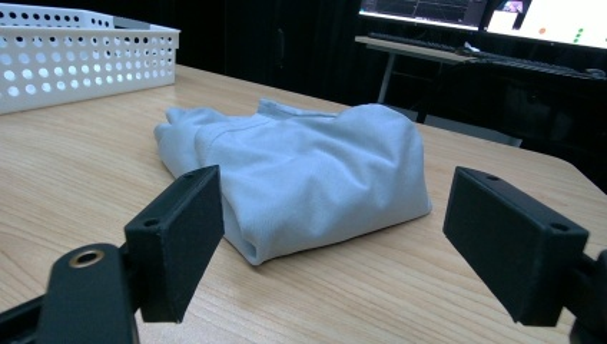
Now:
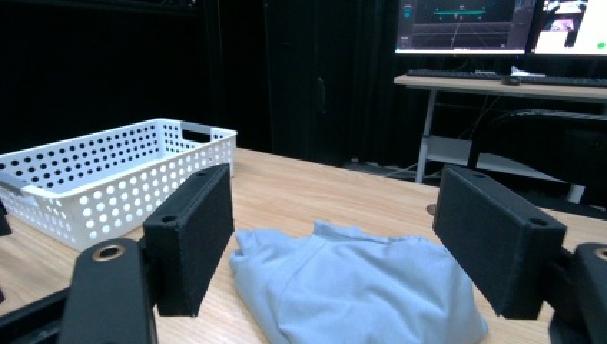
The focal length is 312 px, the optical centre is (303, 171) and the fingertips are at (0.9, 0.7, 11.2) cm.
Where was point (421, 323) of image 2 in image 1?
[369, 171]
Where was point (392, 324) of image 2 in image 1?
[338, 172]
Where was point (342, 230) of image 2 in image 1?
[290, 108]
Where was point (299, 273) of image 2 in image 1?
[236, 131]
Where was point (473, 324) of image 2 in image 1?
[419, 192]
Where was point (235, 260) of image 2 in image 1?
[161, 127]
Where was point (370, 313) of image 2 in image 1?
[313, 162]
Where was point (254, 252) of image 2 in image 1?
[184, 118]
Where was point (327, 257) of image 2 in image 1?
[271, 126]
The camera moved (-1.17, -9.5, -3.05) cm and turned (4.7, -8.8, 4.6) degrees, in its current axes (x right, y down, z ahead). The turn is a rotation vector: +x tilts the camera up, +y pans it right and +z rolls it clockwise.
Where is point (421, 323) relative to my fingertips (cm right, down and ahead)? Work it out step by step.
Same point in image 1: (369, 171)
Lens distortion: small
Without the rotation = (369, 171) rotated by (-4.7, 8.8, -4.6) degrees = (422, 190)
Shift in y = 190 - 323 = -133 px
Pixels from centre = 190 - 171 = 19 px
Depth = (focal length * move down - pixels from centre * move ahead) / shift = (312 * (-9.5) - 19 * (-3.05)) / (-133) = (-2964 - (-57.95)) / (-133) = -2906.05 / (-133) = 21.9 cm
Right of the camera ~ 8.4 cm
Down from the camera ~ 10.7 cm
From the fingertips = (right, down, depth) - fingertips = (8.4, 10.7, 21.9) - (0.9, 0.7, 11.2) = (7.5, 10.0, 10.7) cm
Between the fingers? no
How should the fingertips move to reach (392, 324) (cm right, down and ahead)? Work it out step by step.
Same point in image 1: (338, 172)
Lens distortion: small
Without the rotation = (338, 172) rotated by (-4.7, 8.8, -4.6) degrees = (389, 193)
Shift in y = 193 - 324 = -131 px
Pixels from centre = 193 - 171 = 22 px
Depth = (focal length * move down - pixels from centre * move ahead) / shift = (312 * (-9.5) - 22 * (-3.05)) / (-131) = (-2964 - (-67.1)) / (-131) = -2896.9 / (-131) = 22.1 cm
Right of the camera = (x - centre x) * depth / focal length = (392 - 303) * 22.1 / 312 = 6.3 cm
Down from the camera = (y - centre y) * depth / focal length = (324 - 171) * 22.1 / 312 = 10.8 cm
From the fingertips = (right, down, depth) - fingertips = (6.3, 10.8, 22.1) - (0.9, 0.7, 11.2) = (5.4, 10.1, 10.9) cm
Between the fingers? no
